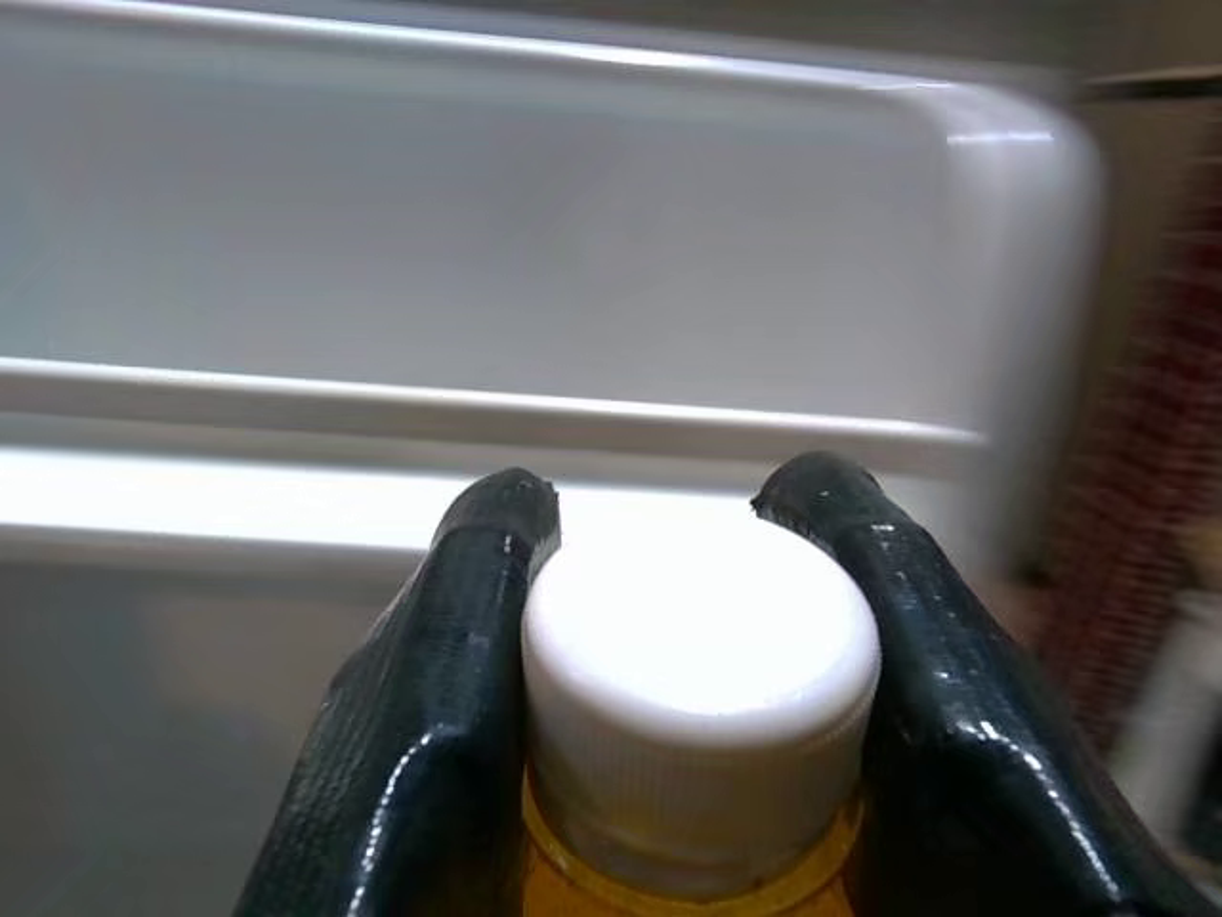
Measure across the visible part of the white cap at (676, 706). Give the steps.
True span ~ 2.7 cm
Endpoints: (532, 717), (873, 692)
Apparent span = sqrt((873 - 532)**2 + (717 - 692)**2) = 342 px
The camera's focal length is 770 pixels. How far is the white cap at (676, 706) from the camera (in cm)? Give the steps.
Depth = focal length * true span / apparent span = 770 * 2.7 / 342 = 6.1 cm
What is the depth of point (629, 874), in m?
0.063
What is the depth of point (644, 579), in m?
0.067
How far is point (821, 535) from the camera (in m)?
0.078
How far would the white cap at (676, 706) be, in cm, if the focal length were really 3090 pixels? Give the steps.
Depth = focal length * true span / apparent span = 3090 * 2.7 / 342 = 24.4 cm
